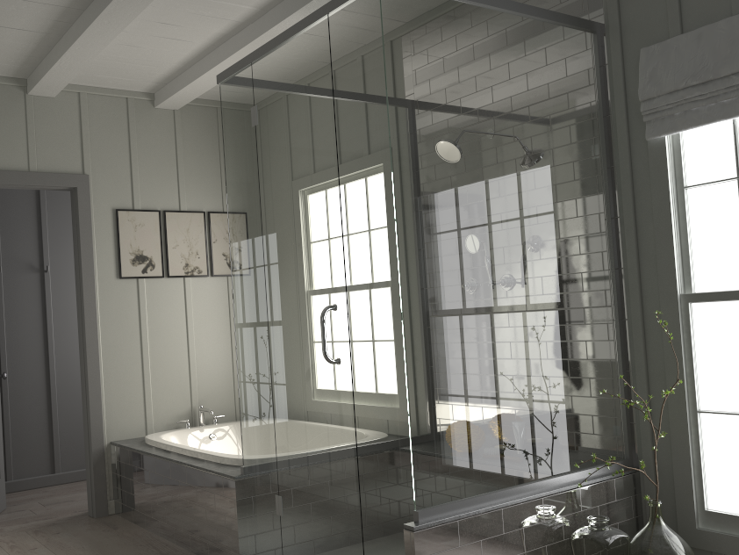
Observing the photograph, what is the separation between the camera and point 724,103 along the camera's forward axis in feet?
9.92

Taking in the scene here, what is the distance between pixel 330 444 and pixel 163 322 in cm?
249

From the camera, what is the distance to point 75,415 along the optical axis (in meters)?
5.98

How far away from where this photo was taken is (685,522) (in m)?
3.18

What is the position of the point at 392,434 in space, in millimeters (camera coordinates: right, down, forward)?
(80, 549, 2723)

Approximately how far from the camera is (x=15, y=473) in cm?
566

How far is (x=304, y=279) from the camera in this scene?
314 cm

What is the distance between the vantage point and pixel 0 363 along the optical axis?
565 centimetres

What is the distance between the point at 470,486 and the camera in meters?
2.80

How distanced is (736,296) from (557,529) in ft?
3.61

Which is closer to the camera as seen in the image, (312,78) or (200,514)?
(312,78)

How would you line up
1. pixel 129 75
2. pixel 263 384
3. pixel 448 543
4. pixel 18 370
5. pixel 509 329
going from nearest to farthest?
pixel 448 543, pixel 509 329, pixel 263 384, pixel 129 75, pixel 18 370

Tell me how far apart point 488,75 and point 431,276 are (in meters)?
0.84

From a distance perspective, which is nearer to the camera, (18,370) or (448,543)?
(448,543)

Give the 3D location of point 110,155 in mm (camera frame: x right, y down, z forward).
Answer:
(-1709, -805, 5011)

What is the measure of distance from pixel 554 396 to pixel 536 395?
0.10 metres

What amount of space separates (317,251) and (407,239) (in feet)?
1.59

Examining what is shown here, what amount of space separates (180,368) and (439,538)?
2993mm

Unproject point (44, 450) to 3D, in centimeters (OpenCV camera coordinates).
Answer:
(-253, 134, 581)

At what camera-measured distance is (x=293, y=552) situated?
325 cm

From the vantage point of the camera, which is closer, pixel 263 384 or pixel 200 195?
pixel 263 384

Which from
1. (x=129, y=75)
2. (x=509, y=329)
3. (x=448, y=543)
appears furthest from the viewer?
(x=129, y=75)

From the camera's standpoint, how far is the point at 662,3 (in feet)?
10.6
